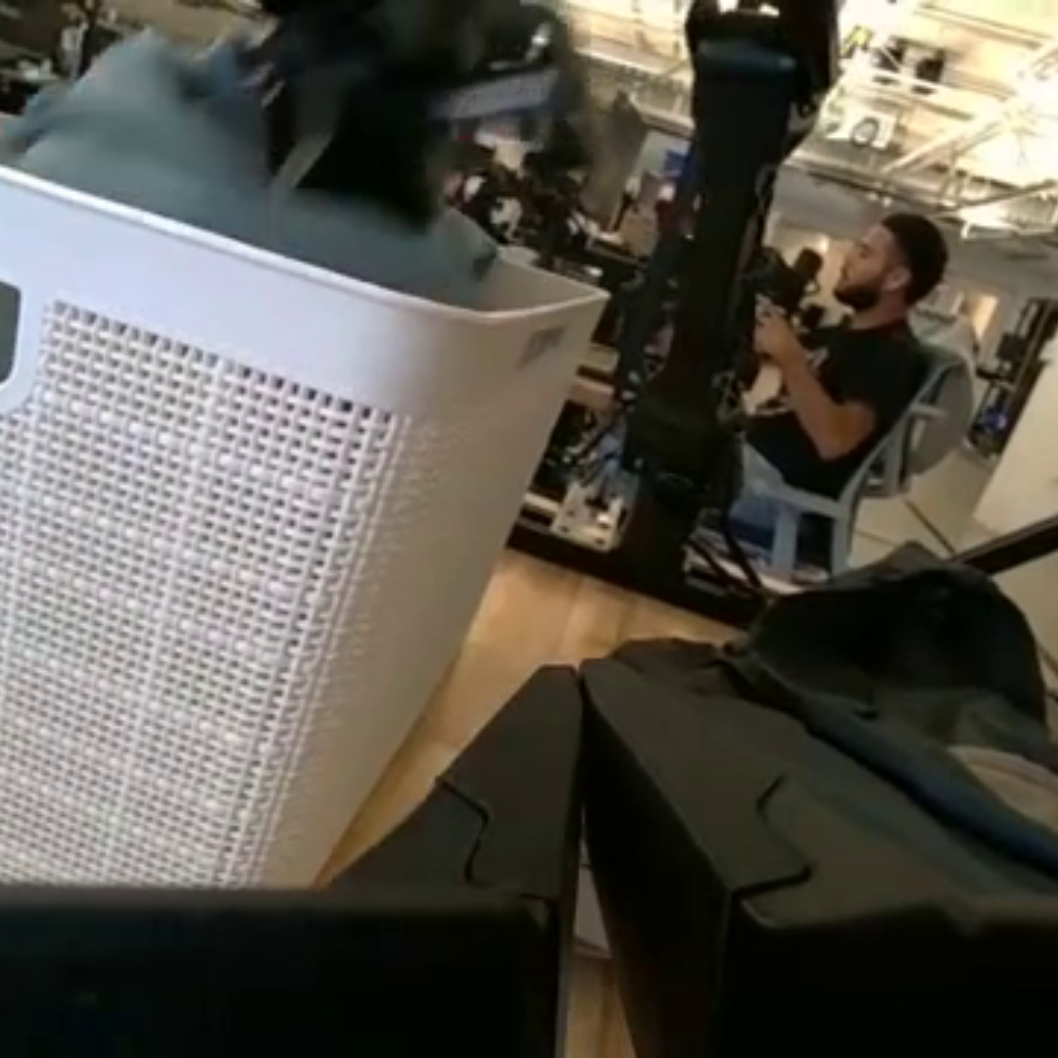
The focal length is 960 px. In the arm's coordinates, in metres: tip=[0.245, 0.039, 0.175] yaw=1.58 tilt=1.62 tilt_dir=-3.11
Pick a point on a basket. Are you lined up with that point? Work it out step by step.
Basket: pixel (39, 618)
Where the gripper would land, going straight down: below the image
Error right in the image ≈ -0.109 m
Error up in the image ≈ 0.129 m
Image right, in the arm's axes = (cos(yaw), sin(yaw)) = (cos(1.58), sin(1.58)) = (-0.009, 1.000)
Image up, in the arm's axes = (-sin(yaw), cos(yaw)) = (-1.000, -0.009)
Move = error right · image right + error up · image up = -0.109 · (-0.009, 1.000) + 0.129 · (-1.000, -0.009) = (-0.128, -0.110) m
Goal = tip + move = (0.245, 0.039) + (-0.128, -0.110) = (0.117, -0.071) m
Distance to move = √((-0.128)² + (-0.110)²) = 0.169 m
Lined up (within 0.02 m)? 0.169 ≥ 0.02, so no
